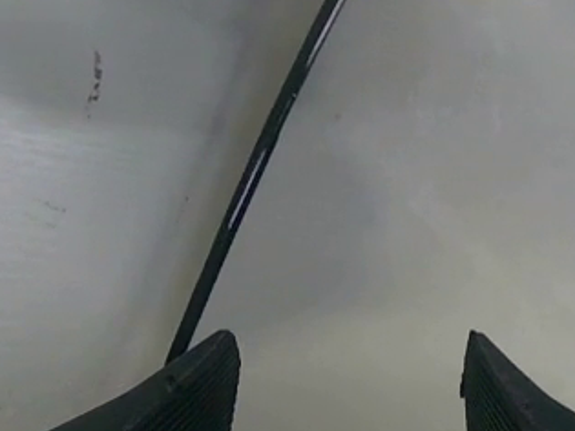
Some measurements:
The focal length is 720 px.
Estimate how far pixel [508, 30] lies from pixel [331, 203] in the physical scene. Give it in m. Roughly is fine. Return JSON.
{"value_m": 0.07}
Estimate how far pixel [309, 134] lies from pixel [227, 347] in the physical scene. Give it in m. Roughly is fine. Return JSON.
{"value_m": 0.08}
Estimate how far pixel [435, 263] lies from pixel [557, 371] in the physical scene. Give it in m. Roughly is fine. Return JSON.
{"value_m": 0.10}
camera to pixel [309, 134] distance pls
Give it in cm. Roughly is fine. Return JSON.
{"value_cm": 19}
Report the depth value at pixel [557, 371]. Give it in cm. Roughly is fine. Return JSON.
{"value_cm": 28}
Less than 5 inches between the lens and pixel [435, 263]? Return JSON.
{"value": false}
